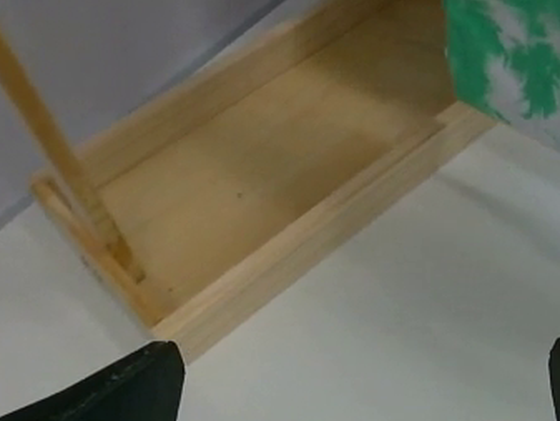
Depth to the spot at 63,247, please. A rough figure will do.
Roughly 633 millimetres
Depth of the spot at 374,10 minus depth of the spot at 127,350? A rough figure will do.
Roughly 235 millimetres
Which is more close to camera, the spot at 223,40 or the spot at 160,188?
The spot at 160,188
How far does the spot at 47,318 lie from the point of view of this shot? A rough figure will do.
Roughly 583 millimetres
